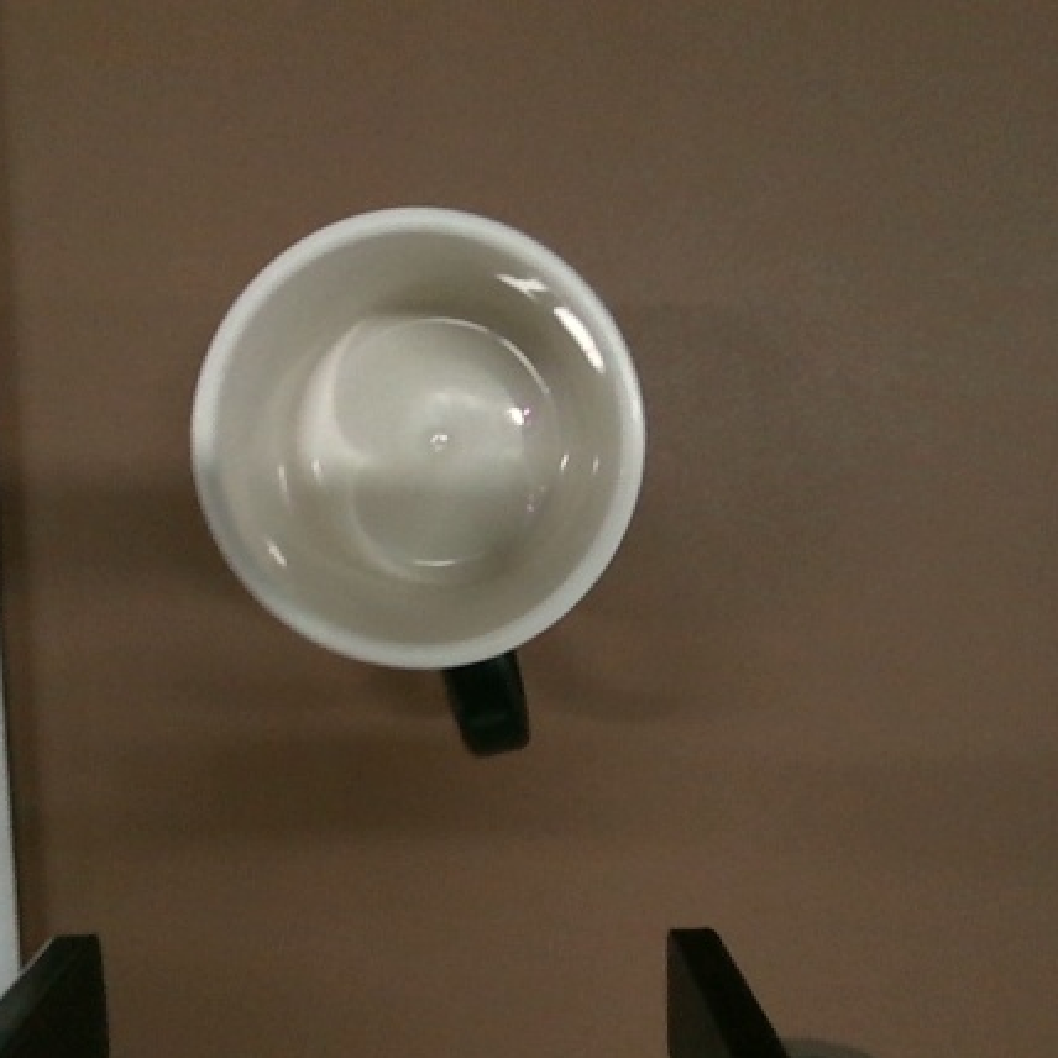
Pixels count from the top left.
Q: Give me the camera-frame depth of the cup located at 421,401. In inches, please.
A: 11in
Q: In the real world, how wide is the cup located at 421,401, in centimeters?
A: 10cm
